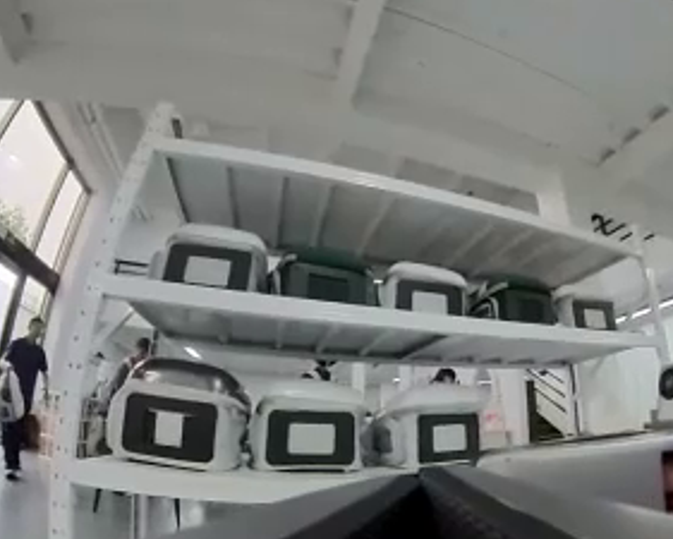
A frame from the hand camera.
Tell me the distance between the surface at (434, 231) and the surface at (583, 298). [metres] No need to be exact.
0.64
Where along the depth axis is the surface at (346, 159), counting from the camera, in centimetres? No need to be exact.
370
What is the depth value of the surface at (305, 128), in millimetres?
1880
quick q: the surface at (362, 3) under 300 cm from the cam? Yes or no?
Yes.
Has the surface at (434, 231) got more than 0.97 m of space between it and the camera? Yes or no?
Yes.
